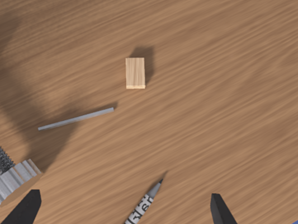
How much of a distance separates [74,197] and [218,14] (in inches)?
10.73

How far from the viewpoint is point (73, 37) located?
0.320 meters

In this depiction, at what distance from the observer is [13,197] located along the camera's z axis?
0.261m

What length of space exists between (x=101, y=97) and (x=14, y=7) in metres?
0.152

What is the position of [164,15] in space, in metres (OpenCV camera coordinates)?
(0.019, -0.118, 0.334)

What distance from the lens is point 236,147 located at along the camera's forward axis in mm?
311

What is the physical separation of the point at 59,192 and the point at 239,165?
0.196 m

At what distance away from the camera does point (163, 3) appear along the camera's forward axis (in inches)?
13.28

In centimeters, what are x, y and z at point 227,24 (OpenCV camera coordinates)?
(9.7, -10.8, 33.9)

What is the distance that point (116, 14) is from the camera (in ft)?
1.081

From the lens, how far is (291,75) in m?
0.332

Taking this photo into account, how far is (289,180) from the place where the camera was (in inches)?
12.15

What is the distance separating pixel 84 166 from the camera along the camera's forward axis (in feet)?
0.963

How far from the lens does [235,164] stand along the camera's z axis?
30.7 centimetres

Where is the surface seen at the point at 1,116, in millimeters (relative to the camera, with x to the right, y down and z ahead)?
(-161, 5, 296)
